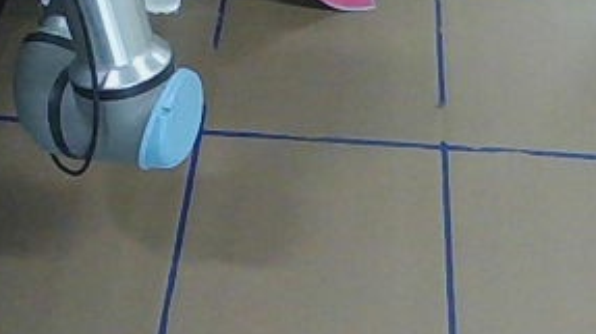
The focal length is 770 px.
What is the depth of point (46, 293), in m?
1.088
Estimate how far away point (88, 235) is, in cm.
114.0
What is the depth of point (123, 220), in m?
1.153
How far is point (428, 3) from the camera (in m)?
1.418
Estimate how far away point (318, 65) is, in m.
1.336
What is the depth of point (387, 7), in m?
1.417
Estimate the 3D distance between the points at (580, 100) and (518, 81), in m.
0.107
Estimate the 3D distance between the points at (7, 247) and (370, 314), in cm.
53.9
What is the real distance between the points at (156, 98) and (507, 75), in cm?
71.5
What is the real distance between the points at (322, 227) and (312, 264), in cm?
6.5
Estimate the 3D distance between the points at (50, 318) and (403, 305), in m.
0.492
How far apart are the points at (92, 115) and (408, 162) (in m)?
0.542
